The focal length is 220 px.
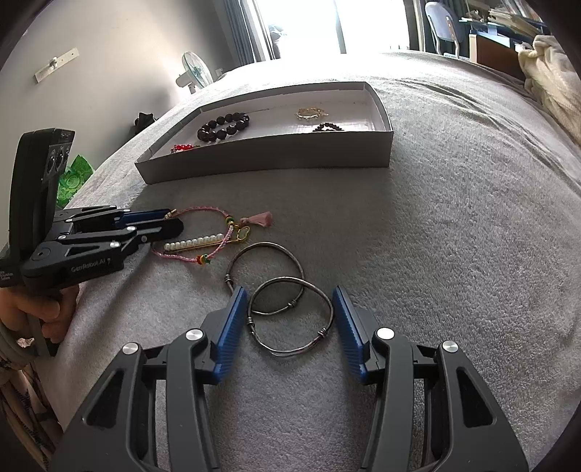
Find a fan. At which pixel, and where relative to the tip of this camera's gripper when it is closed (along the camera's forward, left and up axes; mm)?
[196, 72], offset (1150, 710, 1329)

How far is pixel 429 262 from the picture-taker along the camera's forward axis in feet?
0.36

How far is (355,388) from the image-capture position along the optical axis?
82mm

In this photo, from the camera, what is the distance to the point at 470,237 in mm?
112

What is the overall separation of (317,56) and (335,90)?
721 millimetres

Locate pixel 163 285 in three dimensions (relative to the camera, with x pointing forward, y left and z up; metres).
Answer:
(0.139, 0.088, -0.033)

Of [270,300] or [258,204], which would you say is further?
[258,204]

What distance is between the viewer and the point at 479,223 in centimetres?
11.7

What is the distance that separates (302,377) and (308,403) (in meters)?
0.01

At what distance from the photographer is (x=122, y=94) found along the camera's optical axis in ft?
3.29

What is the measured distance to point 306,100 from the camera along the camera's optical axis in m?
0.30

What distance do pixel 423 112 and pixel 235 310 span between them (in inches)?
12.94

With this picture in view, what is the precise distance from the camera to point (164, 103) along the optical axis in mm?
1363

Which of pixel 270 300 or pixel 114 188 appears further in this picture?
pixel 114 188

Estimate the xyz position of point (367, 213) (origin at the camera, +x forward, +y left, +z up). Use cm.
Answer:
(14.5, -5.4, 1.7)

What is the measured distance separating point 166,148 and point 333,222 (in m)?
0.28

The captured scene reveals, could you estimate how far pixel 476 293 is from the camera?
0.09 m

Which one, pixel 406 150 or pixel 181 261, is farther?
pixel 406 150
